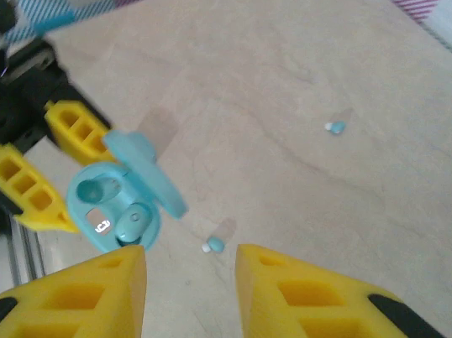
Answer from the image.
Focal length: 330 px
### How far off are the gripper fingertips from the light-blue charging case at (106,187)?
10.9 centimeters

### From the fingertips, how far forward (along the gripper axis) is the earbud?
7.0 centimeters

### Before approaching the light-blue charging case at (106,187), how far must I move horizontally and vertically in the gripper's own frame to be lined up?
left 4.8 centimeters and down 3.8 centimeters

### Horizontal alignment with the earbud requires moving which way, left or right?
left

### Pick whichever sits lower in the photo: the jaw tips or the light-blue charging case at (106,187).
the jaw tips

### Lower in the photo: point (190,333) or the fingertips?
point (190,333)

